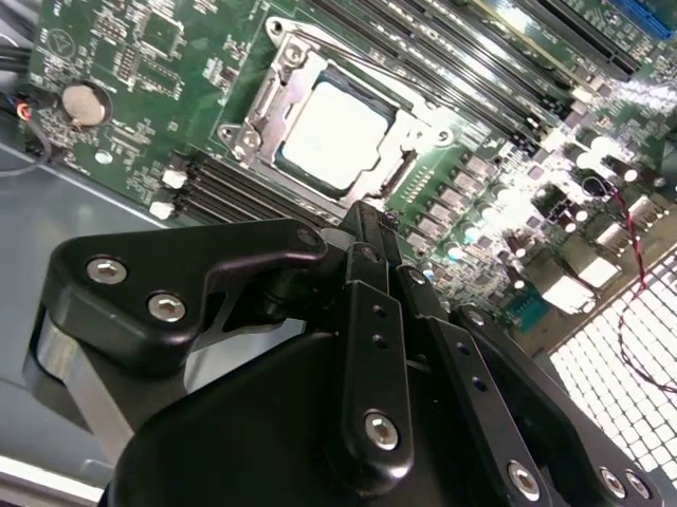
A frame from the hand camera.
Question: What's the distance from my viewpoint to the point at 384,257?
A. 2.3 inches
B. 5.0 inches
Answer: B

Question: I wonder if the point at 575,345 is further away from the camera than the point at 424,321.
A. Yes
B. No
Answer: A

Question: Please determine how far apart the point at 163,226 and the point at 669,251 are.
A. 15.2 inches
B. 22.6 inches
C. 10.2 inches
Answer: C

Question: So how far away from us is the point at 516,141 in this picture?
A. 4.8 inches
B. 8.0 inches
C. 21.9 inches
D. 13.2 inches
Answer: B

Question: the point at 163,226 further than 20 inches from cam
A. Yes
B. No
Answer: B

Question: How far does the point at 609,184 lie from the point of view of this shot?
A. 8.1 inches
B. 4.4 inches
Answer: A

